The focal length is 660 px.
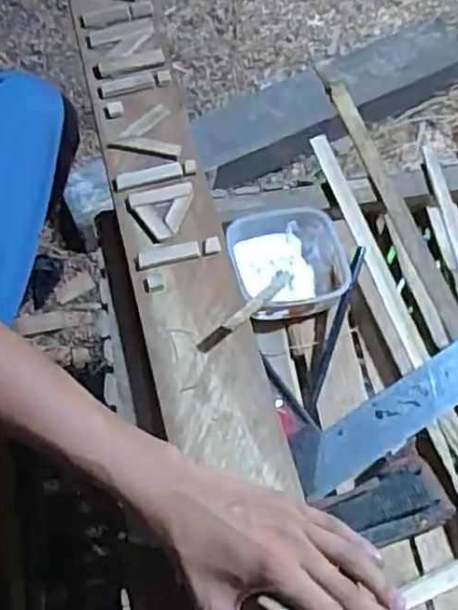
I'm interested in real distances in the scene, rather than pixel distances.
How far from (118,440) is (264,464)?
114 millimetres

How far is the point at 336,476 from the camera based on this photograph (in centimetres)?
51.5

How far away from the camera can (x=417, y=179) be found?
24.98 inches

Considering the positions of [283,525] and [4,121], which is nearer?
[283,525]

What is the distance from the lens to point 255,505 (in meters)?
0.426

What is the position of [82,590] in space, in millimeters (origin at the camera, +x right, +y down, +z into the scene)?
(-186, 360, 795)

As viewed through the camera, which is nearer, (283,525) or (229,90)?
(283,525)

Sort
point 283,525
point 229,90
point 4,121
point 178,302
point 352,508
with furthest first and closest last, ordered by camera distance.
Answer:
point 229,90
point 4,121
point 178,302
point 352,508
point 283,525

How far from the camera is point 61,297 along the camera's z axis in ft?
3.216

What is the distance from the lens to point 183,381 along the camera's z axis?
50.0cm

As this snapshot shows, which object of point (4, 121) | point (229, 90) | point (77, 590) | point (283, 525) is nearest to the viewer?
point (283, 525)

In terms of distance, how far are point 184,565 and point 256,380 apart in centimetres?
15.4

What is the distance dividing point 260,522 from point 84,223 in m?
0.651

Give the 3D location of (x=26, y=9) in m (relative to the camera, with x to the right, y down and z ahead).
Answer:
(-0.379, -0.545, 1.193)

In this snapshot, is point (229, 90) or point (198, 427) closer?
point (198, 427)

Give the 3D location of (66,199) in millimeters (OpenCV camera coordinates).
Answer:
(-246, -156, 963)

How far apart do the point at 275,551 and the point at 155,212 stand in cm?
29.5

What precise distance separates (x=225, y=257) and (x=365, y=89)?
2.194 ft

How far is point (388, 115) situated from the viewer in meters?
1.113

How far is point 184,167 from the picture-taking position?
0.583 meters

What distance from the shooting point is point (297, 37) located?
1.238 metres

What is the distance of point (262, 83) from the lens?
3.903 ft
